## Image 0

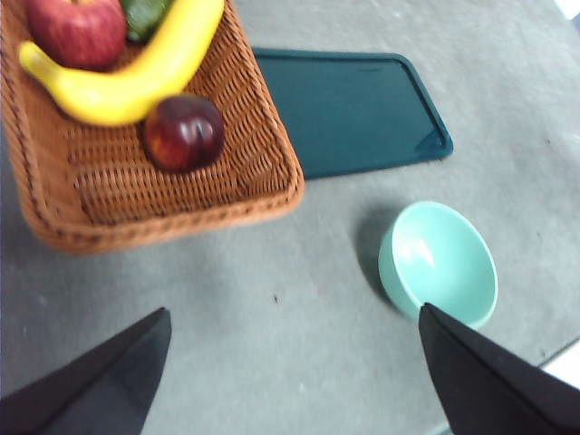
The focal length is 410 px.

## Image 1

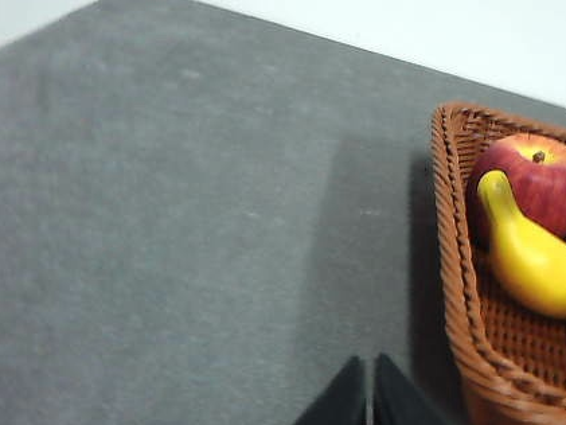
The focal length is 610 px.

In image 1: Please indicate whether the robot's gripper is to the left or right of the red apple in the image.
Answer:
left
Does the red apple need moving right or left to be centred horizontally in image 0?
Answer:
right
